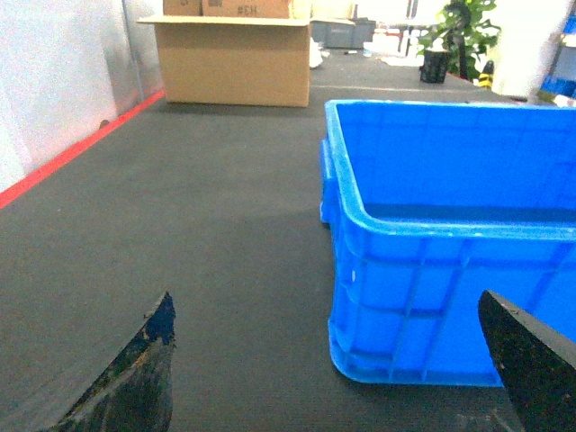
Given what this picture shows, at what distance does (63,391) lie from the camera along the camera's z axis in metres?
0.07

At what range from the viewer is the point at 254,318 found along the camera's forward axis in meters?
0.39

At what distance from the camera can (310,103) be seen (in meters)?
1.23

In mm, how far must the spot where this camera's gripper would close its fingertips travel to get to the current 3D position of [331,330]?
269

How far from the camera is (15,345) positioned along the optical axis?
0.35 metres

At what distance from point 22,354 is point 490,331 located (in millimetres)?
411

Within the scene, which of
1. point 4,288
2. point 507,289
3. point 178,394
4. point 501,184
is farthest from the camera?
point 501,184

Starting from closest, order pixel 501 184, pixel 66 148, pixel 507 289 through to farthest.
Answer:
pixel 507 289 < pixel 501 184 < pixel 66 148

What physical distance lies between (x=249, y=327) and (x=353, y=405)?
0.13 metres

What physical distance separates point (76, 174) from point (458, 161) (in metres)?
0.69

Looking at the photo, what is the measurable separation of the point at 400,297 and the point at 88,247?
42.5 cm

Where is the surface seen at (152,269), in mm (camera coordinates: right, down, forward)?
(-182, 56, 454)

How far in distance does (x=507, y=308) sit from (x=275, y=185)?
0.60 m

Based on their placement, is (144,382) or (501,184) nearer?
(144,382)

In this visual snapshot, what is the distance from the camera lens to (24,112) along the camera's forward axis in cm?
72.7

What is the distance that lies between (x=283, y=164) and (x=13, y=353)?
0.55 m

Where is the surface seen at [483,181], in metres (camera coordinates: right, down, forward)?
(0.284, -0.066, 0.558)

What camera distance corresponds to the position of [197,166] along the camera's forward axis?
749 mm

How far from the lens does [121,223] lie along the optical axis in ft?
1.80

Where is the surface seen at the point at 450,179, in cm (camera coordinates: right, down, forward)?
(23.2, -6.9, 55.8)

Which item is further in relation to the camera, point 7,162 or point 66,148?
point 66,148

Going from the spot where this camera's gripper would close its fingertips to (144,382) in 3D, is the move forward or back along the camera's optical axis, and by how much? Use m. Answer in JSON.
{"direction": "back", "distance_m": 0.022}

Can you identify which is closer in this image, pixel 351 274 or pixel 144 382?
pixel 144 382

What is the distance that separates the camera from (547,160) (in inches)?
21.13

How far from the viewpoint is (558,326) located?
0.919 ft

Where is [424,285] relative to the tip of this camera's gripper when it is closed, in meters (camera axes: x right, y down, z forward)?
(0.082, 0.022, 0.163)

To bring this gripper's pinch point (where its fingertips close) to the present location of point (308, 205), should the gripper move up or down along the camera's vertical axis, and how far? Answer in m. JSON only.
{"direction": "up", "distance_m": 0.054}
